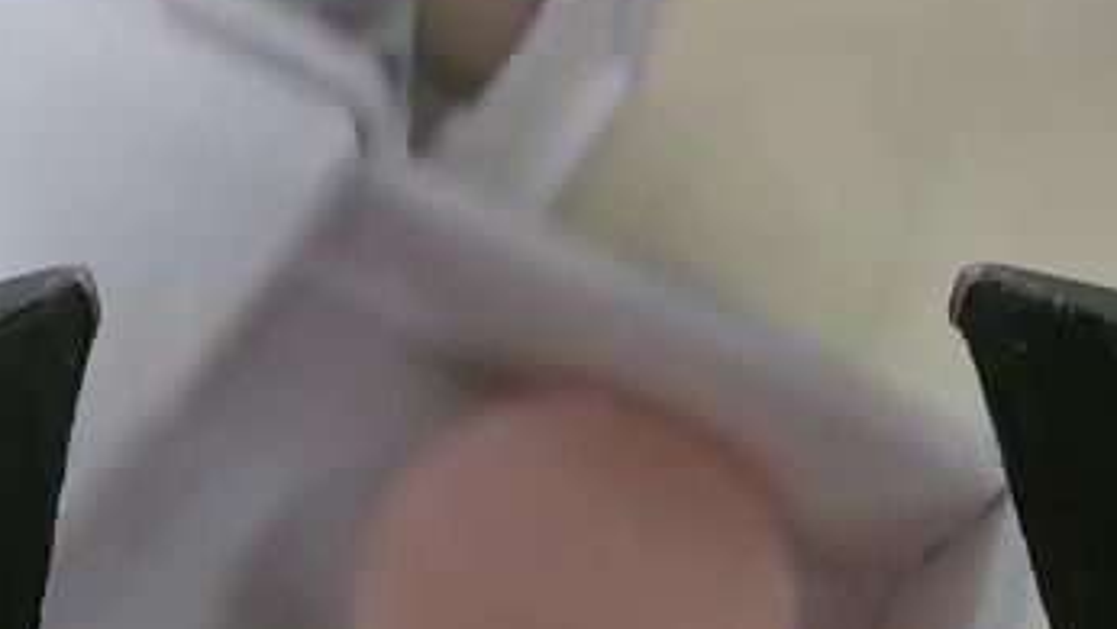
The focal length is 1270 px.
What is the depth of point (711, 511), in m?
0.157
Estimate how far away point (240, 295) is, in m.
0.145
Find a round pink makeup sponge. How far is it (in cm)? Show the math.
Position in the image: (576, 582)
Edge pixels: (356, 622), (795, 622)
Size in the image = 795 − 356 = 439 px
True size ≈ 5.2 cm
Depth = focal length × true size ÷ size in the image = 1270 × 5.2 ÷ 439 = 15.0 cm
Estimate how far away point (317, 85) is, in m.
0.161
